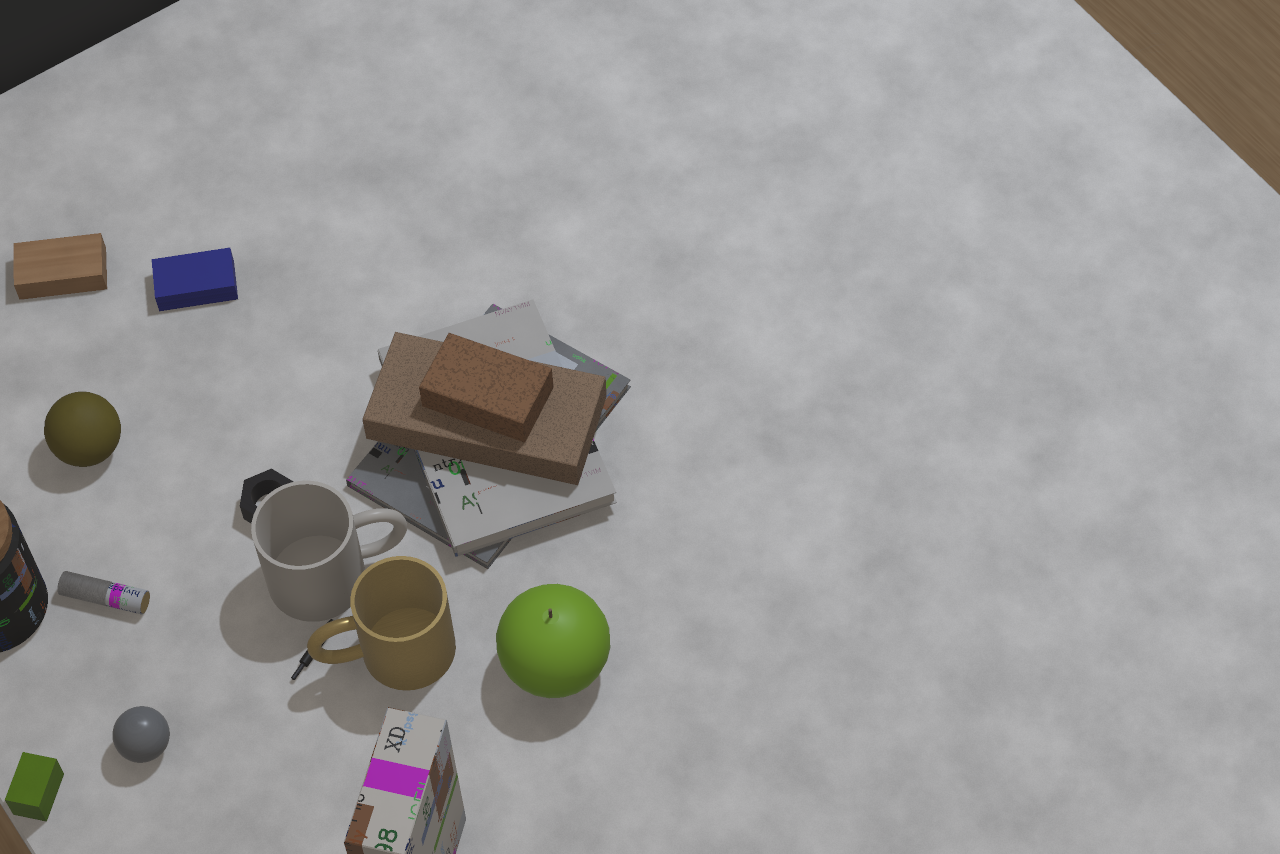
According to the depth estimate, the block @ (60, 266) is 2.04 meters from the camera.
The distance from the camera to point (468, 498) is 1.91 meters.
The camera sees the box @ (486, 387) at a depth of 1.89 meters.
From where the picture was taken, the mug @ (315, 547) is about 1.92 meters away.
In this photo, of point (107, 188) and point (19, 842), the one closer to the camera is point (107, 188).
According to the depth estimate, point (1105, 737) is 1.83 meters from the camera.
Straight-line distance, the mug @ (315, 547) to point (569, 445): 0.20 meters.
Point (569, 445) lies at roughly 1.90 meters from the camera.
